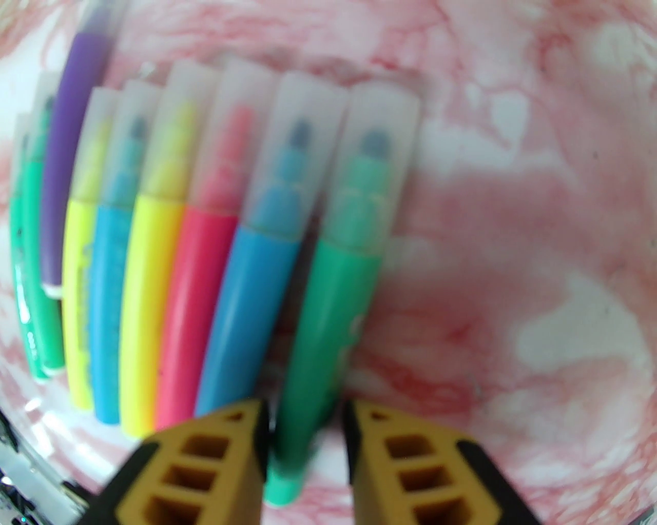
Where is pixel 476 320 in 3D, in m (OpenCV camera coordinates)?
(0.043, 0.019, 0.078)

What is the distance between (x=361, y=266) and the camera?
0.235 ft

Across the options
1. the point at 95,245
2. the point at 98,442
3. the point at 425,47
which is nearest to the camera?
the point at 425,47

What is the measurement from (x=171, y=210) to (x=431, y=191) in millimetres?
64

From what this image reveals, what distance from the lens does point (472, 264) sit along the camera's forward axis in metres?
0.076

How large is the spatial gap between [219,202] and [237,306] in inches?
0.98

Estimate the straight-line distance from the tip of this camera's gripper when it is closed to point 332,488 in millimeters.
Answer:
42

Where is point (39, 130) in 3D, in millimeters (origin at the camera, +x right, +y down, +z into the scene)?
(-103, -45, 93)

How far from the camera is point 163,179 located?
81 millimetres

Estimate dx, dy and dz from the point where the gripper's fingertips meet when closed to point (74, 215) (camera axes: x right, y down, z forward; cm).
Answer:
(-7.7, -5.9, 0.0)

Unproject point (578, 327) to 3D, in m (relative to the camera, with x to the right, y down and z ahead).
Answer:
(0.077, 0.023, 0.071)

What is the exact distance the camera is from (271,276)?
77 mm

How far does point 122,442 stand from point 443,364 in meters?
0.151

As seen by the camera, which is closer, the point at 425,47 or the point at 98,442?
the point at 425,47

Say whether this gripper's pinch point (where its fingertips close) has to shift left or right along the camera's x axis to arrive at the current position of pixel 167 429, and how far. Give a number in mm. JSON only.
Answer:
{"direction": "left", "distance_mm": 35}

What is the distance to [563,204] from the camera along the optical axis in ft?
0.220

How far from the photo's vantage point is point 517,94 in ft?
0.213

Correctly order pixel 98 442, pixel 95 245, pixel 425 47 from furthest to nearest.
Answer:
1. pixel 98 442
2. pixel 95 245
3. pixel 425 47

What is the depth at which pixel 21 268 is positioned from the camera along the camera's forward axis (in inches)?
4.18

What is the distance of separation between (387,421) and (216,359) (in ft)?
0.150

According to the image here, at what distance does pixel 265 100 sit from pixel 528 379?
0.105 meters

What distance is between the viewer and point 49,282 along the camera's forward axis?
3.92 inches

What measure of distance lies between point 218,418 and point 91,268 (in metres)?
0.060

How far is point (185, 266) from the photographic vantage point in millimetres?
82

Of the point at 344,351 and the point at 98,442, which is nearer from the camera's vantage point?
the point at 344,351

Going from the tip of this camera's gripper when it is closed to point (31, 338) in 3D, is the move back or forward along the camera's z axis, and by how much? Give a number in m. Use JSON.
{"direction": "forward", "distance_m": 0.025}

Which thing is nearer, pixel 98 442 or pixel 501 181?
pixel 501 181
